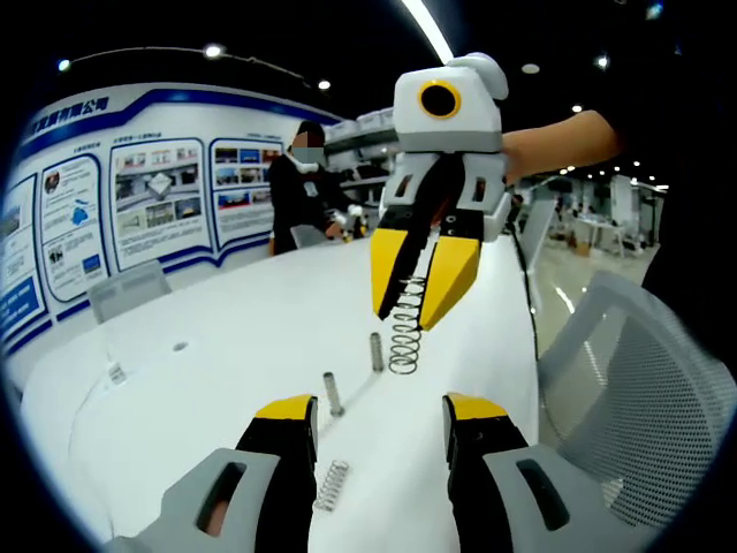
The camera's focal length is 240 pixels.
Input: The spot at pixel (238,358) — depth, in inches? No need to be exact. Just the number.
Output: 14
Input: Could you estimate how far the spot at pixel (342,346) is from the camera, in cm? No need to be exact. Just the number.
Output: 39
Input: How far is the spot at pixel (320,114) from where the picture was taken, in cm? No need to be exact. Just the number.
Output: 278
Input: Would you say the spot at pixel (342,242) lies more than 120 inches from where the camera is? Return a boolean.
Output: false
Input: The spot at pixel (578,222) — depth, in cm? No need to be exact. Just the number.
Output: 379
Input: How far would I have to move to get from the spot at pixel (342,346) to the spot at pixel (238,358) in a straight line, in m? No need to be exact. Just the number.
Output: 0.18
